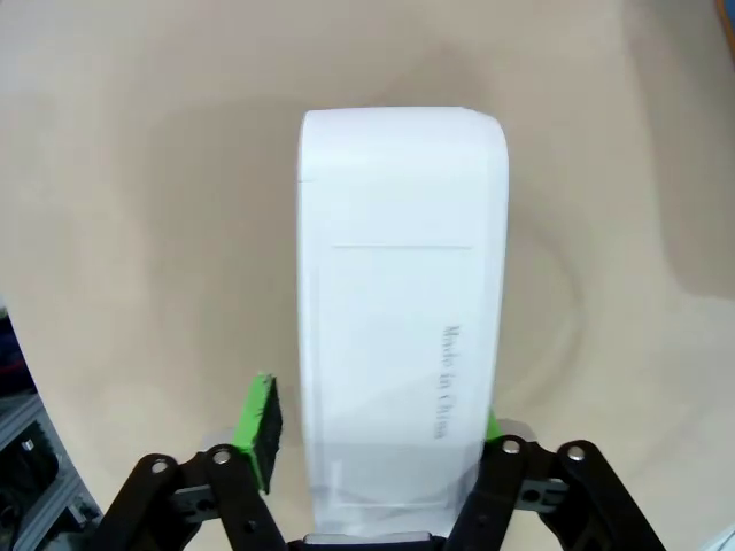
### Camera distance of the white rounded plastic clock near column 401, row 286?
Somewhere near 3.6in.

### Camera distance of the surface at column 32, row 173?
Somewhere near 5.7in.

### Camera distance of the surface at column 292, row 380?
Somewhere near 6.8in.

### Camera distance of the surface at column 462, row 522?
Somewhere near 3.1in.

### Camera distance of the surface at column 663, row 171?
Somewhere near 6.2in.

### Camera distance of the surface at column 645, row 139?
Somewhere near 6.1in.

